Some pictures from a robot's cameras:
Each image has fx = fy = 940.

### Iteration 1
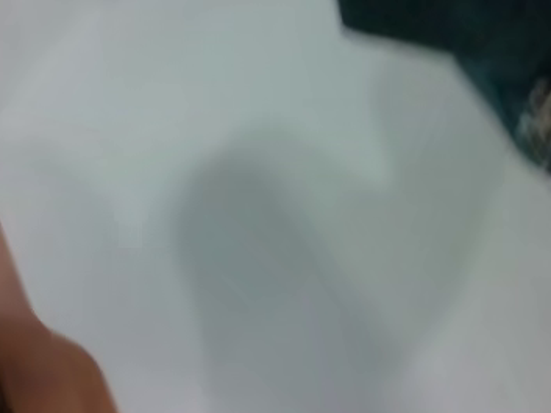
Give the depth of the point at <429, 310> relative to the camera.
Roughly 358 millimetres.

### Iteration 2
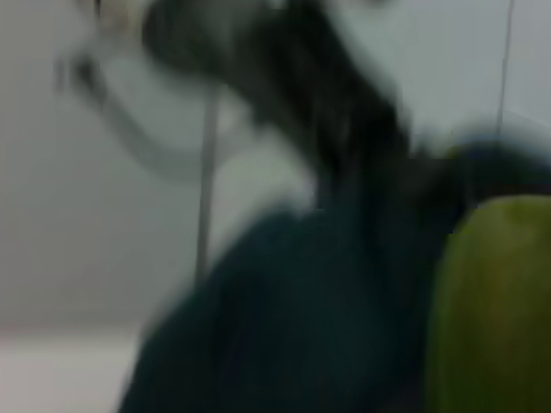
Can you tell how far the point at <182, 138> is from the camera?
Around 1547 millimetres.

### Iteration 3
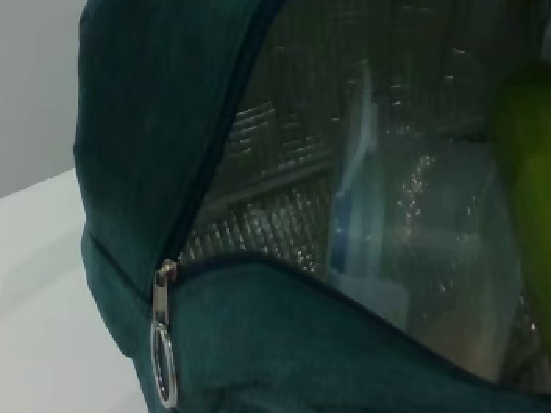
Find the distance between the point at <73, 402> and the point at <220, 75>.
I'd say 277 millimetres.
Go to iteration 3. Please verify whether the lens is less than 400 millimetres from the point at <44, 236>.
Nope.

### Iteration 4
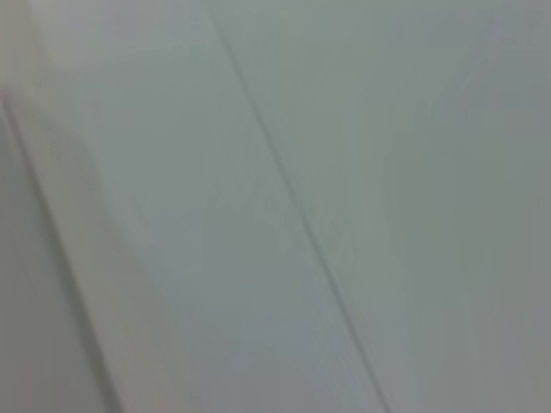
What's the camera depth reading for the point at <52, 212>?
The camera is 1603 millimetres from the point at <52, 212>.
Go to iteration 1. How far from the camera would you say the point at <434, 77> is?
Its depth is about 387 millimetres.
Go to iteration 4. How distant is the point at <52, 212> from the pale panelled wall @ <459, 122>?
About 1132 millimetres apart.
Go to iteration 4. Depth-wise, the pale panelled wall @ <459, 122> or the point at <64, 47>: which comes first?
Should be the pale panelled wall @ <459, 122>.
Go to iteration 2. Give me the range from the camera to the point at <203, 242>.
Looks like 1562 millimetres.
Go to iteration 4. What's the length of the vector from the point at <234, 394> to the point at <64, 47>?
roughly 460 millimetres
